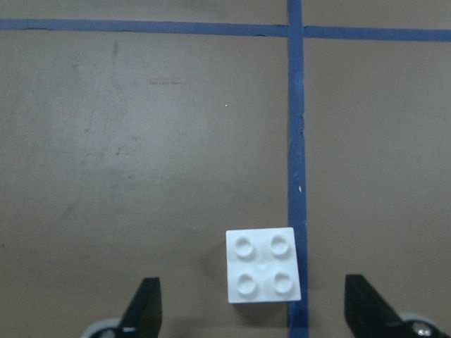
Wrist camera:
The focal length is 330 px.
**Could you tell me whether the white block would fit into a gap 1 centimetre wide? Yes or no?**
No.

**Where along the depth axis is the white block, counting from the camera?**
14.7 centimetres.

